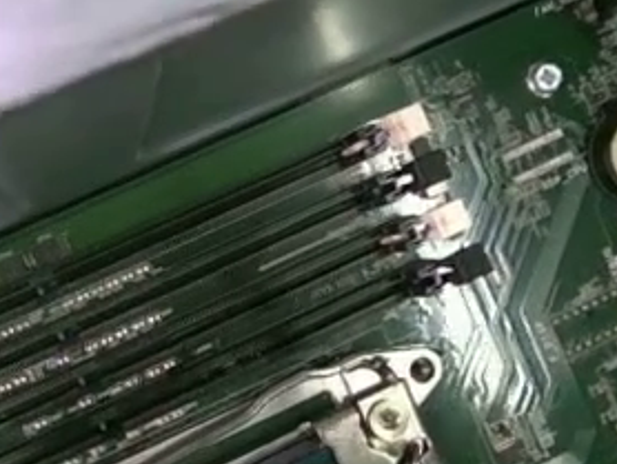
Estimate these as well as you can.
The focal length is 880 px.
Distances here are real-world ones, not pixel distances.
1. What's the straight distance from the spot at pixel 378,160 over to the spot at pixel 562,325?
Approximately 5.8 centimeters
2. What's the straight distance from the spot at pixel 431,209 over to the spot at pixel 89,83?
Approximately 14.9 centimeters
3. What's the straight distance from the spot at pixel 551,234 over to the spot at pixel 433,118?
Approximately 3.7 centimeters
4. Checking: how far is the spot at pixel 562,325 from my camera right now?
Approximately 20.5 centimeters
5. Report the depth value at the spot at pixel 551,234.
Approximately 20.5 centimeters
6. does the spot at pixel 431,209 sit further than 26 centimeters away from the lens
No
